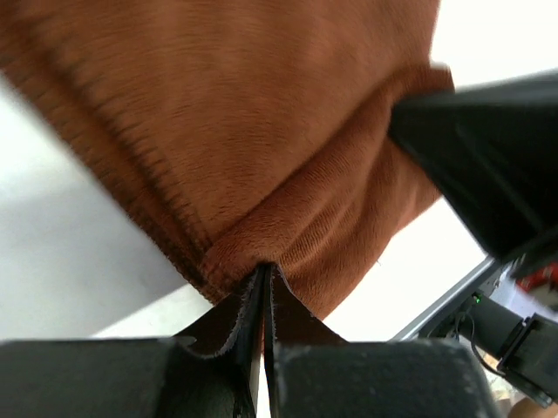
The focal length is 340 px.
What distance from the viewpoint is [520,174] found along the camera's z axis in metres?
0.12

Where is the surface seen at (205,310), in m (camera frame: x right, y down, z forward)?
(-0.037, 0.046, 0.159)

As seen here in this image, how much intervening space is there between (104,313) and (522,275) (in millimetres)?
152

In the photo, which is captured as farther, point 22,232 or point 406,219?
point 406,219

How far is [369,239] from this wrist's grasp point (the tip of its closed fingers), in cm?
5.7

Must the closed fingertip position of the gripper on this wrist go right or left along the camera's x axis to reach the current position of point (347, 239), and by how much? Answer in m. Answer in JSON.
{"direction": "right", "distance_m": 0.039}

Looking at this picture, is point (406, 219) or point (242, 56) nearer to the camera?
point (242, 56)

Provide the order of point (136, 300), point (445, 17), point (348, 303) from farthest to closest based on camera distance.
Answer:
point (348, 303) → point (445, 17) → point (136, 300)

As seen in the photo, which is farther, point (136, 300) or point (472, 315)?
point (472, 315)

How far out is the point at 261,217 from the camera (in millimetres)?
132

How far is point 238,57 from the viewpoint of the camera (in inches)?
4.19

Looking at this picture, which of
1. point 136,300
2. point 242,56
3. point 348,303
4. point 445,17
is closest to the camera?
point 242,56

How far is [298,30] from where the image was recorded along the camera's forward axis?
0.11 metres

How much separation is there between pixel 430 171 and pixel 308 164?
0.05m

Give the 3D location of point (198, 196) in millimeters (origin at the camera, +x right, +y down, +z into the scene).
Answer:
(-30, -5, 116)

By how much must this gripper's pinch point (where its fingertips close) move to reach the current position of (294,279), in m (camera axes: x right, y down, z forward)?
(0.012, 0.006, 0.005)

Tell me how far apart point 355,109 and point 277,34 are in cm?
4.9

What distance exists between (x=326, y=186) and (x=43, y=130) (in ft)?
0.33

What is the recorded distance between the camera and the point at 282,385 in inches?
1.23

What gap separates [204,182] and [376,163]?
0.09 meters

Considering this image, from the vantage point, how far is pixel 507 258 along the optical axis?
123 millimetres

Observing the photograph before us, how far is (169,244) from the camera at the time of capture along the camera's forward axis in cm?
12.2

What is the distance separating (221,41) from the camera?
10.1 cm

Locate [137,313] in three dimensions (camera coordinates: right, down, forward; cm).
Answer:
(-5.9, 4.1, 13.6)

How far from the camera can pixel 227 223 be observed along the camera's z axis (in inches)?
5.03

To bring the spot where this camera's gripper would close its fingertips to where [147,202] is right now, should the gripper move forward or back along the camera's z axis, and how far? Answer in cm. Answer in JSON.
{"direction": "back", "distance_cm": 3.8}

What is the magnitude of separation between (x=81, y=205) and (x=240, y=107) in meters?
0.06
